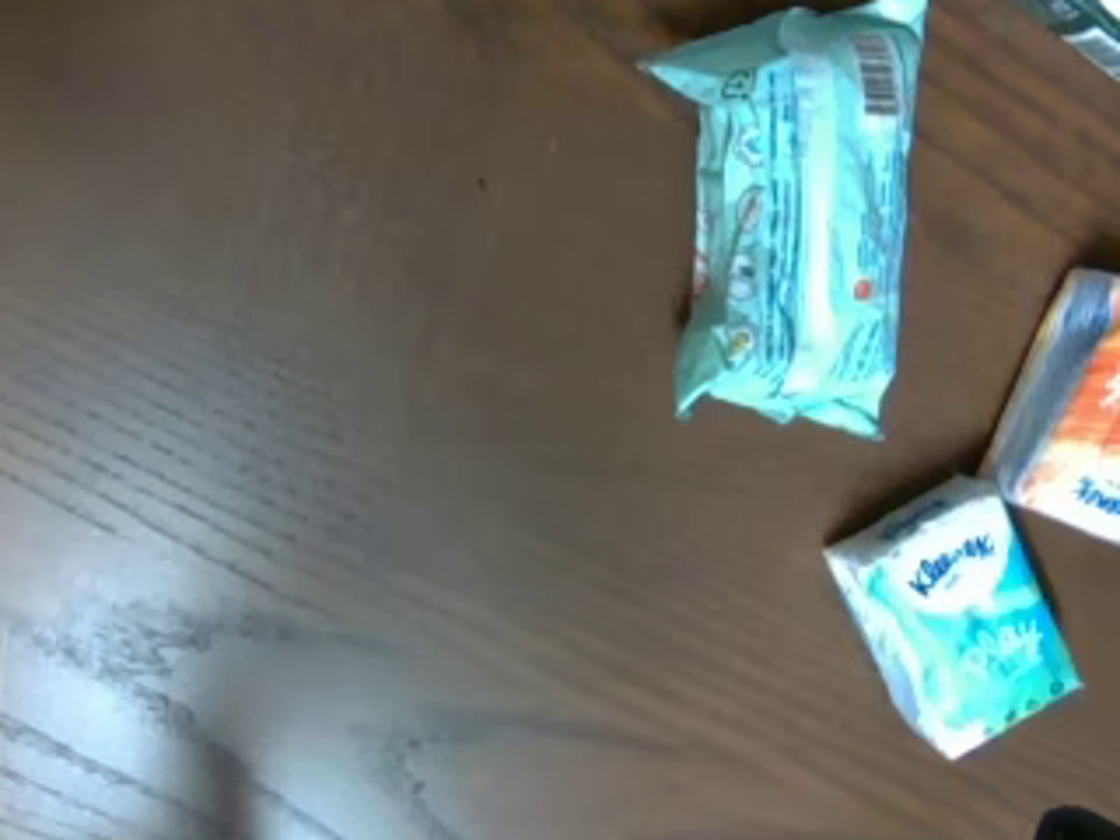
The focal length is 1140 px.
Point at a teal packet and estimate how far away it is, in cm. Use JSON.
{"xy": [803, 82], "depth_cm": 30.0}
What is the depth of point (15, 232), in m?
0.326
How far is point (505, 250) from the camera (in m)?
0.338
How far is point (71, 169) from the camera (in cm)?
32.4
